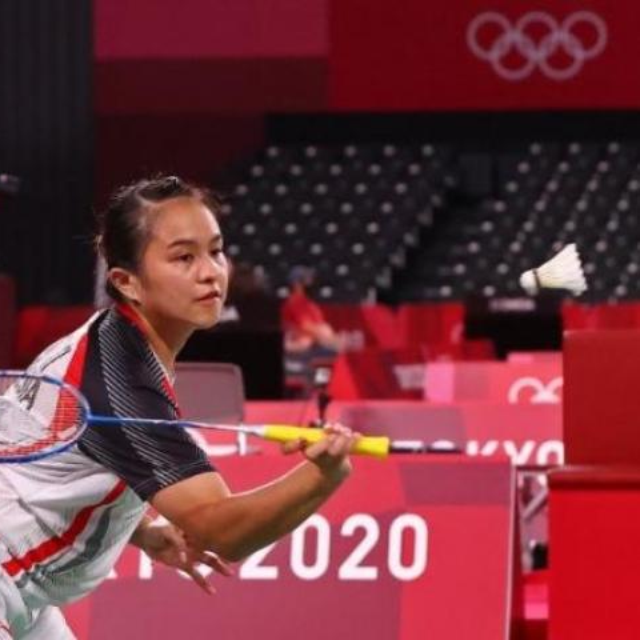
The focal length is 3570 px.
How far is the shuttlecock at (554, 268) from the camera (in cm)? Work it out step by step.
Edge pixels: (519, 278), (586, 278)
Real size ~ 13.0 cm
Apparent size = 586 - 519 = 67 px
Depth = focal length * real size / apparent size = 3570 * 13.0 / 67 = 692.7 cm
